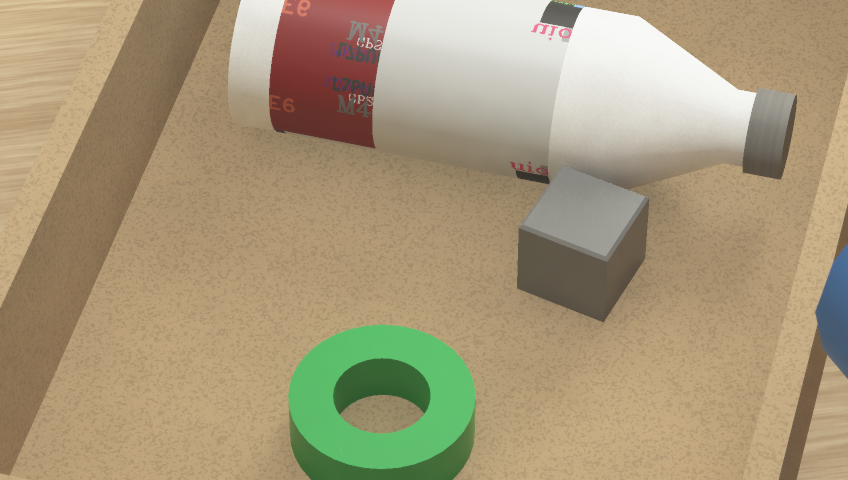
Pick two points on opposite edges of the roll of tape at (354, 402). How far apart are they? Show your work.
Physical size ≈ 6.1 cm
Endpoints: (288, 402), (474, 402)
Size in the image = 474 - 288 = 186 px
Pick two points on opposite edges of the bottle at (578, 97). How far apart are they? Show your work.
Physical size ≈ 19.5 cm
Endpoints: (233, 34), (791, 136)
Size in the image = √((791 - 233)² + (136 - 34)²) = 567 px
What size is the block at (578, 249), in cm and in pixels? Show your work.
Physical size ≈ 4.5 cm
Endpoints: (558, 304), (605, 182)
Size in the image = √((605 - 558)² + (304 - 182)²) = 131 px
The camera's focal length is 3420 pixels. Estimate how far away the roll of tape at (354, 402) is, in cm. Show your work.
Depth = focal length × physical size / size in the image = 3420 × 6.1 / 186 = 112.2 cm
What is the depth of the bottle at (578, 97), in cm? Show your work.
Depth = focal length × physical size / size in the image = 3420 × 19.5 / 567 = 117.6 cm
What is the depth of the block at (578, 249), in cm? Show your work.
Depth = focal length × physical size / size in the image = 3420 × 4.5 / 131 = 117.5 cm
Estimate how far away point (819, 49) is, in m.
1.254
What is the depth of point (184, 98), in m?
1.237
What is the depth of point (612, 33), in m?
1.170
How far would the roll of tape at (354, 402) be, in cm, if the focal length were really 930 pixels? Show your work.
Depth = focal length × physical size / size in the image = 930 × 6.1 / 186 = 30.5 cm
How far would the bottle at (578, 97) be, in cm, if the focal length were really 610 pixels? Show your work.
Depth = focal length × physical size / size in the image = 610 × 19.5 / 567 = 21.0 cm
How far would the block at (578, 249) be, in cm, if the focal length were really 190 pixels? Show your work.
Depth = focal length × physical size / size in the image = 190 × 4.5 / 131 = 6.5 cm
